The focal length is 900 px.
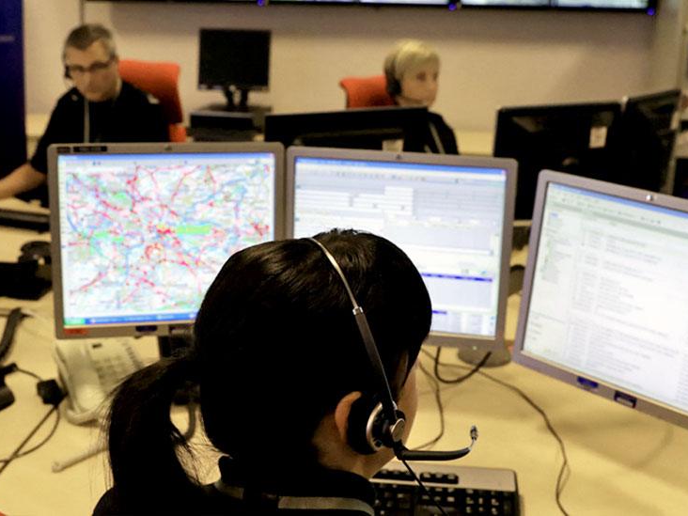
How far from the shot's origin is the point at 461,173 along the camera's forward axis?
1.58m

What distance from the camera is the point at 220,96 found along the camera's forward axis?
4777mm

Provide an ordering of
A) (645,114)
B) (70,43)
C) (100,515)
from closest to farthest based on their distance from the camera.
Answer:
(100,515), (645,114), (70,43)

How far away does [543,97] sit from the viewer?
467 centimetres

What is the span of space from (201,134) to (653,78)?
277 centimetres

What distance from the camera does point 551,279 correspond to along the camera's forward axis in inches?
60.9

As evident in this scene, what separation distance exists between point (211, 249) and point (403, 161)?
38 centimetres

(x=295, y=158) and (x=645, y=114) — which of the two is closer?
(x=295, y=158)

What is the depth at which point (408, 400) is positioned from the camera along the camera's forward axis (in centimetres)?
101

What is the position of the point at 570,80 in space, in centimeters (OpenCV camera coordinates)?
(117, -91, 464)

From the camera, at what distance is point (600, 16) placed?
178 inches

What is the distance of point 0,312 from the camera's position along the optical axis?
2.05m

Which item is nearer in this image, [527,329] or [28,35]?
[527,329]

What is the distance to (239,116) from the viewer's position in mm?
2607

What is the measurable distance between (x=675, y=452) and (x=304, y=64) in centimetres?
351

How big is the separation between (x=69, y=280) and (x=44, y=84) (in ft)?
11.7

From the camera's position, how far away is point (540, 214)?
5.05 ft

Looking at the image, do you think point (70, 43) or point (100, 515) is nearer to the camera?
point (100, 515)

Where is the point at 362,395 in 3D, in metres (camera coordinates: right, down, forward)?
(0.02, 0.13, 0.87)

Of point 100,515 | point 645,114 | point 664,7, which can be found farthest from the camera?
point 664,7

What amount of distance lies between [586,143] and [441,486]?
120 cm

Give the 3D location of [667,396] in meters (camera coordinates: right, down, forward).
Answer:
(0.52, 0.22, 1.44)

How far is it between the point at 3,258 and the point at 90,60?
128cm
